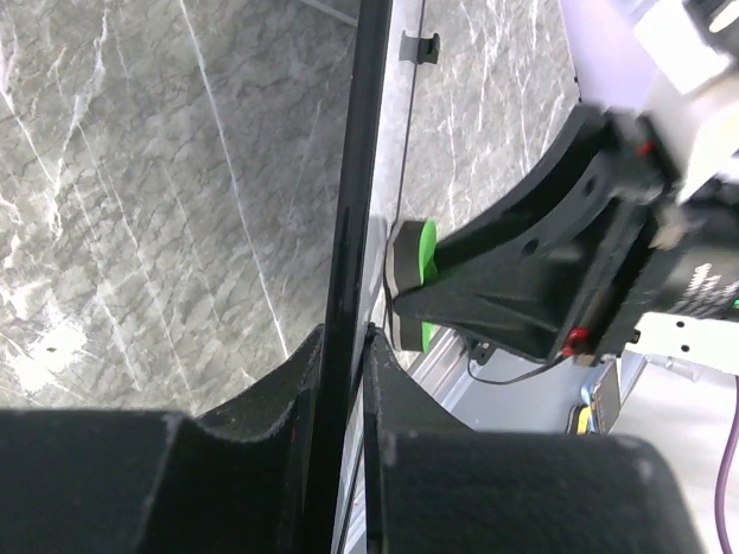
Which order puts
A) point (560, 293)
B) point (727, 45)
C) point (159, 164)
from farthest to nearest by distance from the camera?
point (159, 164)
point (560, 293)
point (727, 45)

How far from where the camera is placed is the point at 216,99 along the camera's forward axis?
301 mm

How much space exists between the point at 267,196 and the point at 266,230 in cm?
2.5

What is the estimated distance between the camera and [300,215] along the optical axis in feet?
1.179

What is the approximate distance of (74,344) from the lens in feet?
0.900

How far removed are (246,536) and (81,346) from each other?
28.8 centimetres

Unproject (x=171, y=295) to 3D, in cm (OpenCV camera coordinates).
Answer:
(-13.2, 1.3, 30.7)

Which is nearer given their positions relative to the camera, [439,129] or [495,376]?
[439,129]

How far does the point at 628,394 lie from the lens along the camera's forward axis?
3.159 feet

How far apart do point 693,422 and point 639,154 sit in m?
1.018

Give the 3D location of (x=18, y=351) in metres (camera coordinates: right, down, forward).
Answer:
(-0.198, 0.042, 0.257)

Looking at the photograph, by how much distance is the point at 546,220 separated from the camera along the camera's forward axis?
0.181 meters

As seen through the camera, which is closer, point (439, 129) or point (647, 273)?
point (647, 273)

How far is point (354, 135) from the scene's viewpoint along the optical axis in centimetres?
8.9

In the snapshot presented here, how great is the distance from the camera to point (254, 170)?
1.074 ft

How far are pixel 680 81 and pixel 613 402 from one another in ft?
2.686

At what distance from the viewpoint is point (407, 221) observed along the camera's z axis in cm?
22.5

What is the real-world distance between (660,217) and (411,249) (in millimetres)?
98

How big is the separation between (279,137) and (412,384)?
280 mm

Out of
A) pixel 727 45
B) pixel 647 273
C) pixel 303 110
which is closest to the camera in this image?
pixel 727 45

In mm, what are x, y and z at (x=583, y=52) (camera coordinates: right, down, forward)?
(265, -279, 575)

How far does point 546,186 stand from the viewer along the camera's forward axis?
20.3 cm
